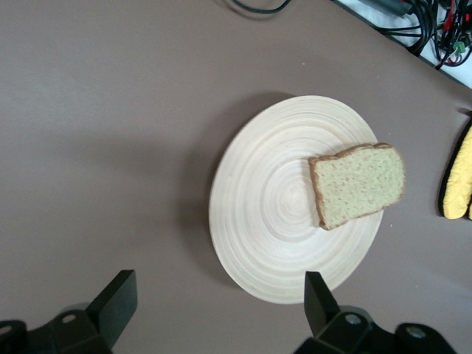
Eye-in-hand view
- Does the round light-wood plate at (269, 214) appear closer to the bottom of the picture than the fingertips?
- No.
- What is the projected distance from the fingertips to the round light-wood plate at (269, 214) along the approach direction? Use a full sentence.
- The round light-wood plate at (269, 214) lies ahead of the gripper tips, along the gripper axis, by 25.7 cm.
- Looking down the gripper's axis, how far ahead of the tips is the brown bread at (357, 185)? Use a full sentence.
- The brown bread at (357, 185) lies ahead of the gripper tips, along the gripper axis, by 28.0 cm.
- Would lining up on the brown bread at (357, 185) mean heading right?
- Yes.
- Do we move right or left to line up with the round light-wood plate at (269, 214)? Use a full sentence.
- To bring the tool in line with the round light-wood plate at (269, 214), nudge it right.
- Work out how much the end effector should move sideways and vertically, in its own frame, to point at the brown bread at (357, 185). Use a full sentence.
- To center the brown bread at (357, 185) on the tool axis, the gripper moves 19.3 cm right and 3.0 cm up.
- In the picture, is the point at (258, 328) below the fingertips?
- Yes.
